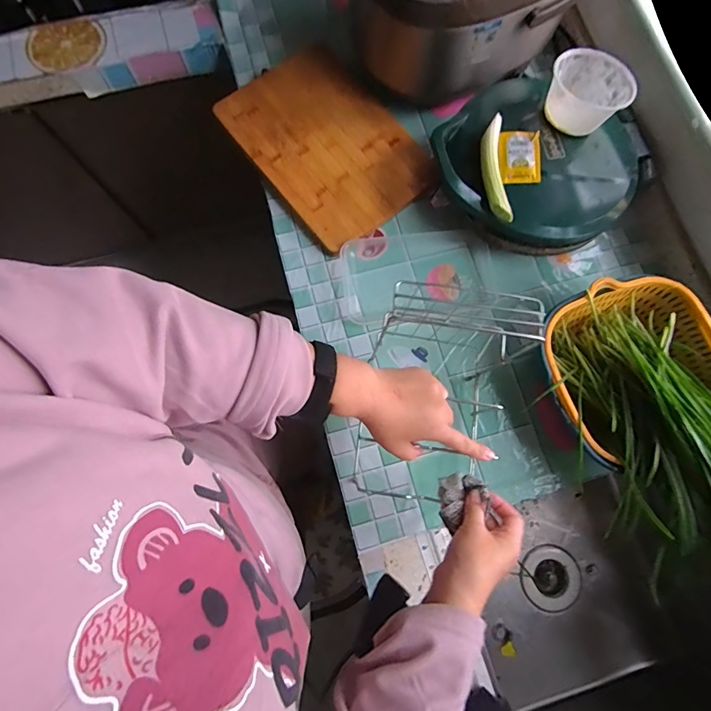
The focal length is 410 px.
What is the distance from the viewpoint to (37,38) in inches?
30.58

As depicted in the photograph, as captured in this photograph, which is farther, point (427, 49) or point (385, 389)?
point (427, 49)

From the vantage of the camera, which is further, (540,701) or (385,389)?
(540,701)

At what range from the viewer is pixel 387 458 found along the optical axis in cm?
60.9

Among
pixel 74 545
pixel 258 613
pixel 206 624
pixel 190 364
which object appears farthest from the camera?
pixel 190 364

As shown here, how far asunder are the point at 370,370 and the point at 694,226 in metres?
0.56

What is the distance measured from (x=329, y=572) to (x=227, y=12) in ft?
4.79

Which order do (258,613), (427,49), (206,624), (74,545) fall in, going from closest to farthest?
(74,545) → (206,624) → (258,613) → (427,49)

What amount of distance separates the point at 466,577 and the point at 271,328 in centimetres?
29.4

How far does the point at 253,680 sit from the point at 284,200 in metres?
0.64

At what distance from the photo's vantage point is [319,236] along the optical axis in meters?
0.66

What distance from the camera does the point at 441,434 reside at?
429 millimetres

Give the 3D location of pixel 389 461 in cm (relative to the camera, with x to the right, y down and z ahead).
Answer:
(4.9, 15.7, 60.8)

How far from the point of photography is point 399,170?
2.258ft

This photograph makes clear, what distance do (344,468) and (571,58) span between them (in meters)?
0.67

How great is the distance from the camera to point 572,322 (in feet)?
2.04

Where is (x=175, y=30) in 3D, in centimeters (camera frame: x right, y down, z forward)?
(-34.7, -62.7, 78.1)

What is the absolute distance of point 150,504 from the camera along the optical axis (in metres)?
0.21

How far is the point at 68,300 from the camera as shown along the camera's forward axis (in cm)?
24.7

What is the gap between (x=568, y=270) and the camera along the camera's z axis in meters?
0.67

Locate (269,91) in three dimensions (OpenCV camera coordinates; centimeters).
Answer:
(-15.1, -46.1, 70.7)

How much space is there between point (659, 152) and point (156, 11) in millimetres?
954

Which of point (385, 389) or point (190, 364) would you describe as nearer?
point (190, 364)
